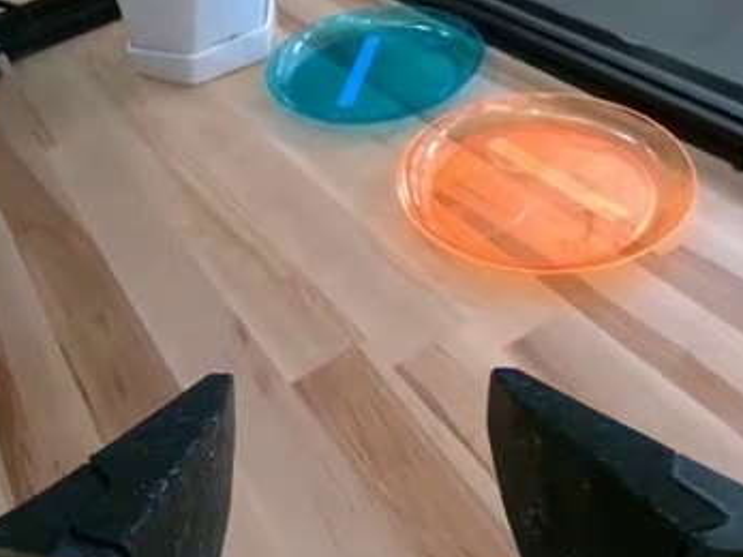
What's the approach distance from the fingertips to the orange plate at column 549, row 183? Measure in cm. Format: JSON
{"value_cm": 29.9}
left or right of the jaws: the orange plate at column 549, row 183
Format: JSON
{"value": "right"}
